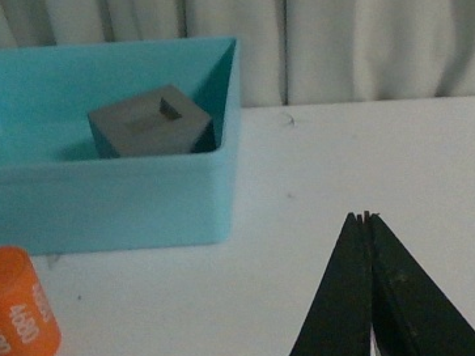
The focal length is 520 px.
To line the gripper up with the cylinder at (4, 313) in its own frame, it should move 7.7 inches to the left and 8.2 inches down.
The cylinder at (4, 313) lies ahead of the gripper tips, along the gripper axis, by 5.6 inches.
